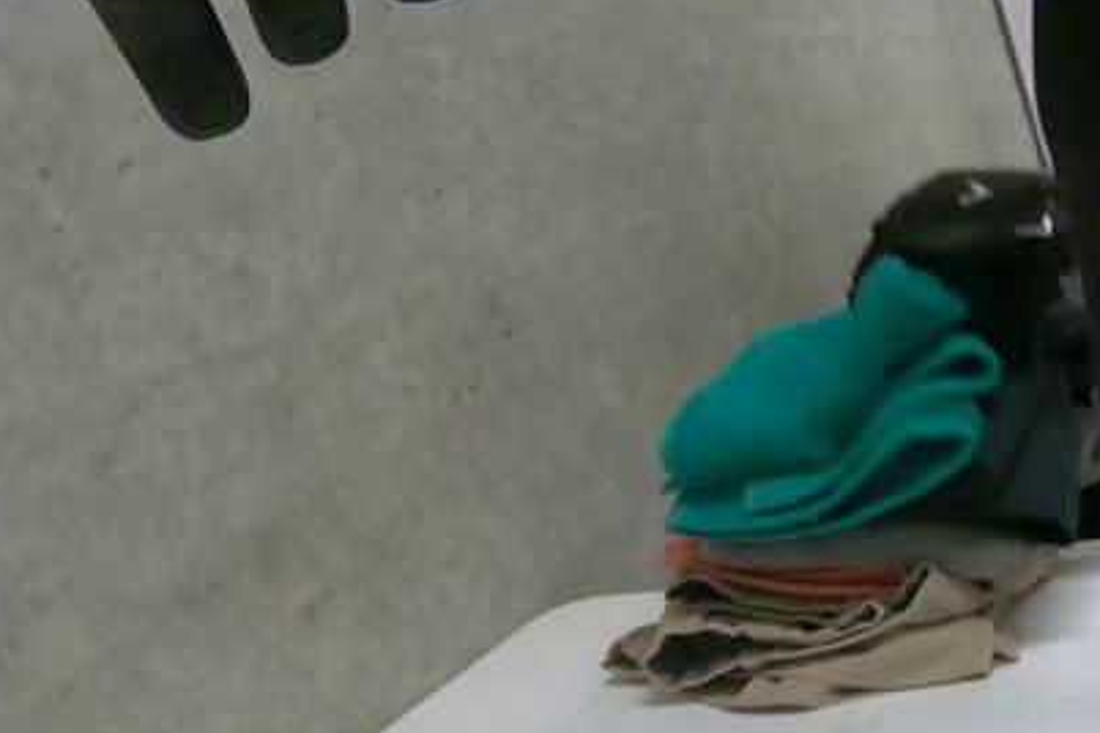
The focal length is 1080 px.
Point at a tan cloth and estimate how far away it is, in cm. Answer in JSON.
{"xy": [740, 649], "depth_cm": 62.4}
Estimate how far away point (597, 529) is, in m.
1.042
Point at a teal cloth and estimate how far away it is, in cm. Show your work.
Pixel: (844, 417)
Edges: (669, 527), (971, 334)
Span in the image = √((971 − 669)² + (527 − 334)²) = 358 px
Physical span ≈ 21.8 cm
Depth = focal length × physical span ÷ span in the image = 1080 × 21.8 ÷ 358 = 65.8 cm
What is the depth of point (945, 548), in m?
0.589
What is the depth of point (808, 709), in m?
0.592
